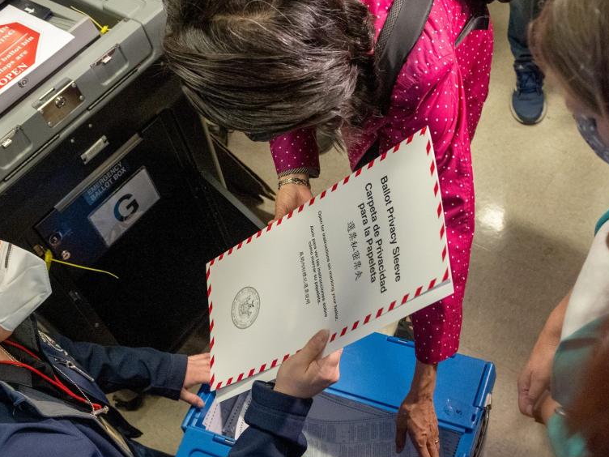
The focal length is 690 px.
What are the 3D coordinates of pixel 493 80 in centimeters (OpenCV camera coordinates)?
(78, -61, 295)

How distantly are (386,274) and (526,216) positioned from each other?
5.23ft

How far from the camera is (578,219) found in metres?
2.52

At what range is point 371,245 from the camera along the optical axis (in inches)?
45.4

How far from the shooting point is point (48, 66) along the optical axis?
1582 mm

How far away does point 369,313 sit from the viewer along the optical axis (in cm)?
110

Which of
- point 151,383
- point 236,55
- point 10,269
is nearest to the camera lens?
point 236,55

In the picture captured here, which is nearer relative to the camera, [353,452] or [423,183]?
[423,183]

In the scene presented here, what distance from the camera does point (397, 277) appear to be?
1095 mm

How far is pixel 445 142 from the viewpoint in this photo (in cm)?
126

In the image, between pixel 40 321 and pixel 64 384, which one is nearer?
pixel 64 384

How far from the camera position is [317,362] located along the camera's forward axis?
1162 mm

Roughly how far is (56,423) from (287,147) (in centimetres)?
80

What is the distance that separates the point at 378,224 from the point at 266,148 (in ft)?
5.94

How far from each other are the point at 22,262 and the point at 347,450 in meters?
0.87

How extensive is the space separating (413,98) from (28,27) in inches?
39.3

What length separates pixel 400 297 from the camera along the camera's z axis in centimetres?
107

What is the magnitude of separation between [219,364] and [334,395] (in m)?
0.42

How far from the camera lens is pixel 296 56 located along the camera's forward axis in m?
1.10

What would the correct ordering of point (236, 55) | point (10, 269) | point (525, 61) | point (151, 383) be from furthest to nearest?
point (525, 61), point (151, 383), point (10, 269), point (236, 55)

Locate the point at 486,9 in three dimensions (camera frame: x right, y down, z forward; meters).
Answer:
(0.37, -0.45, 1.46)

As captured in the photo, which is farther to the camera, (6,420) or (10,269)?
(10,269)

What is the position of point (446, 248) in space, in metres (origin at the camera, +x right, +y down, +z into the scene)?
(0.21, 0.03, 1.06)
